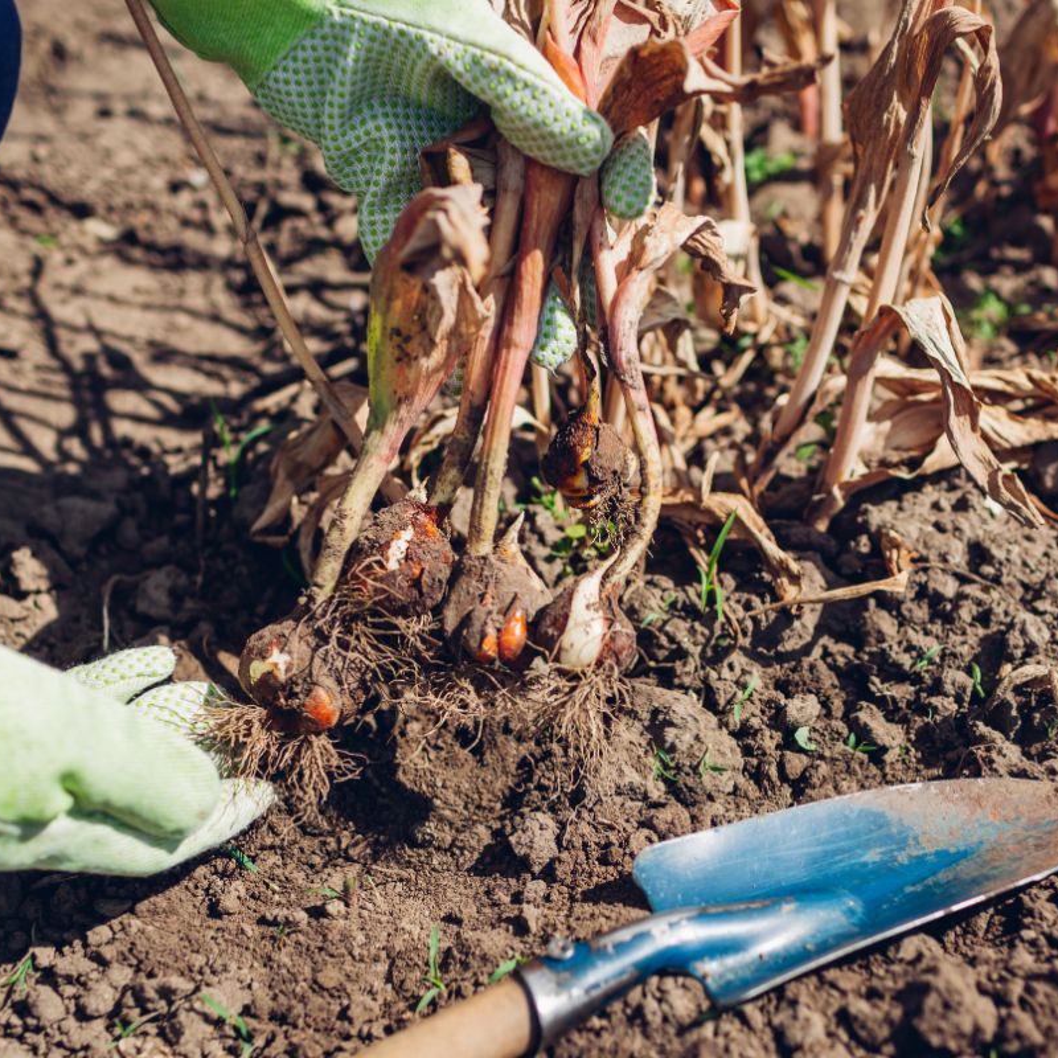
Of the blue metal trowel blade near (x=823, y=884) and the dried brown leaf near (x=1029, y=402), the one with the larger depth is the dried brown leaf.
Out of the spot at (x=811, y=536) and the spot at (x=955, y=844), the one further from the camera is the spot at (x=811, y=536).
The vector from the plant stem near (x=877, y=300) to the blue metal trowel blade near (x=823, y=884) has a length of 0.25 meters.
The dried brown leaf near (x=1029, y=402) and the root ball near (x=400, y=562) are 0.34 meters apart.
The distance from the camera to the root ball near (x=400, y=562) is 0.58 meters.
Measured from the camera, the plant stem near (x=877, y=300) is 0.64 meters away.
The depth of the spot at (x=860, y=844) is 0.57 meters.
